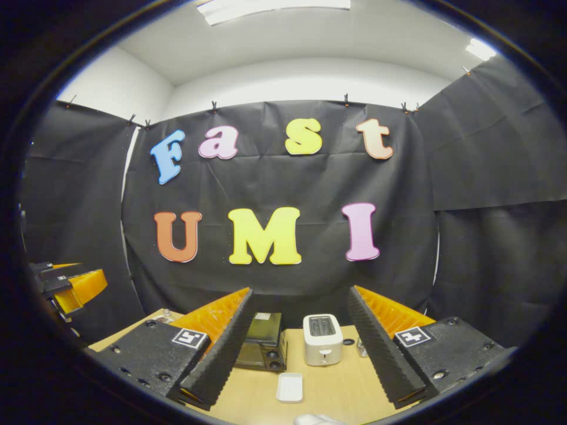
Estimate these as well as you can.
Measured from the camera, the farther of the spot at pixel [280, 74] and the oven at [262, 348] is the spot at pixel [280, 74].
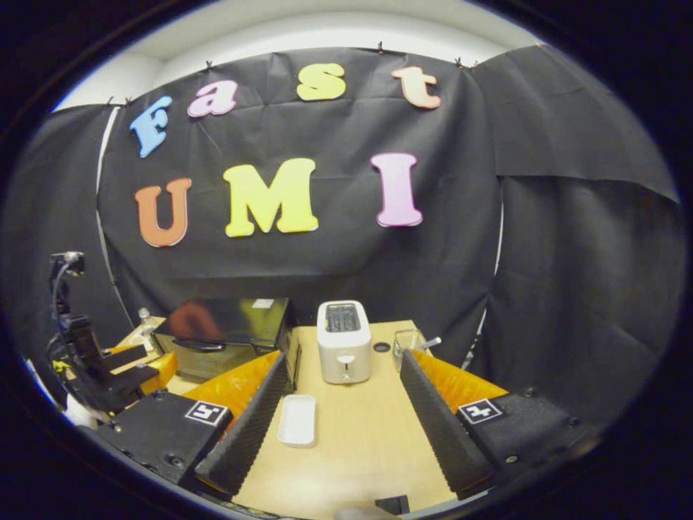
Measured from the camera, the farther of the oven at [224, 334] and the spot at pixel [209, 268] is the spot at pixel [209, 268].
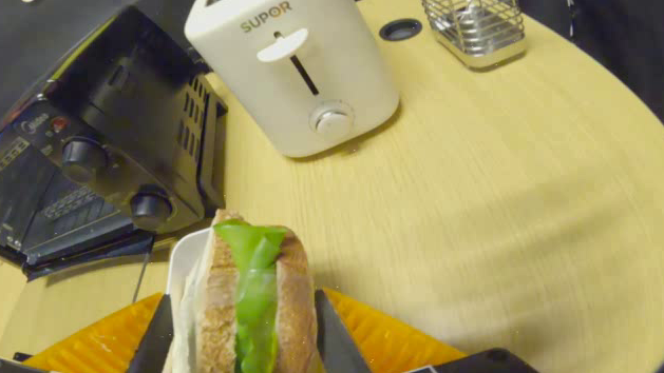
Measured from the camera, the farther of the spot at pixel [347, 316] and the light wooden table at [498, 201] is the light wooden table at [498, 201].
